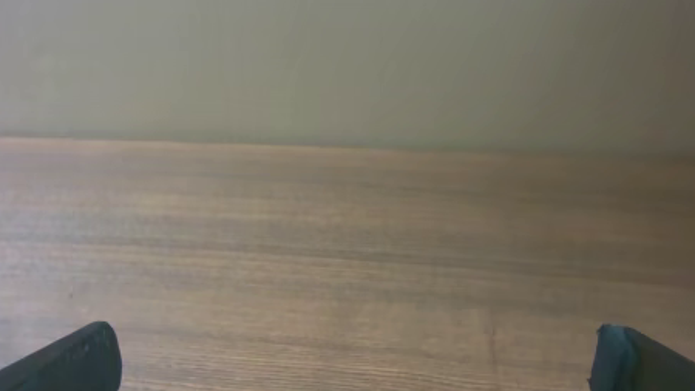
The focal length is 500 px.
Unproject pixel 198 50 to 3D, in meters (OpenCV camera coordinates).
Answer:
(-0.179, -0.176, 0.601)

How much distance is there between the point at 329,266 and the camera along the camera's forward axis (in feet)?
1.383

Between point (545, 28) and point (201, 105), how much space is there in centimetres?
42.4

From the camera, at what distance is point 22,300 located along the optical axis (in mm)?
392

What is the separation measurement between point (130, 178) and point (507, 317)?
42.6cm

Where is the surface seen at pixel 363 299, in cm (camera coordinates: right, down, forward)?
(1.3, 7.8, 38.6)

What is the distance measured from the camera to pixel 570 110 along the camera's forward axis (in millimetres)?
585

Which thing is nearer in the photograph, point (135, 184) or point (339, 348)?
point (339, 348)

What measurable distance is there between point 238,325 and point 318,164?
0.264m

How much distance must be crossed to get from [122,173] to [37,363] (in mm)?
549

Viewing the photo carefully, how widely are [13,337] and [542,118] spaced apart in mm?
557

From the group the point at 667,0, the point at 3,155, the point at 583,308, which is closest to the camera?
the point at 583,308

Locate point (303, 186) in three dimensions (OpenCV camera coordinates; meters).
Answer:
(-0.047, -0.011, 0.546)

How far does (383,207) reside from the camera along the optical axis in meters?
0.503

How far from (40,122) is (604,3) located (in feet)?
2.350

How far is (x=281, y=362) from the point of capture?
0.334 m

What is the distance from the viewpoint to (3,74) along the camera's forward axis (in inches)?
25.52

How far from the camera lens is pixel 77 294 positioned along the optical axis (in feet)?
1.303

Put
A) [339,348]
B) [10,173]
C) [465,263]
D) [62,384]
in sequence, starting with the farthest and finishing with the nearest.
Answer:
[10,173] → [465,263] → [339,348] → [62,384]

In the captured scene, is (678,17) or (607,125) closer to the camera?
(678,17)

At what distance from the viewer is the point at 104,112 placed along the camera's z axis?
2.158ft

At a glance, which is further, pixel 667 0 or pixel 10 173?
pixel 10 173

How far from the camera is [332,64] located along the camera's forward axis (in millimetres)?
590
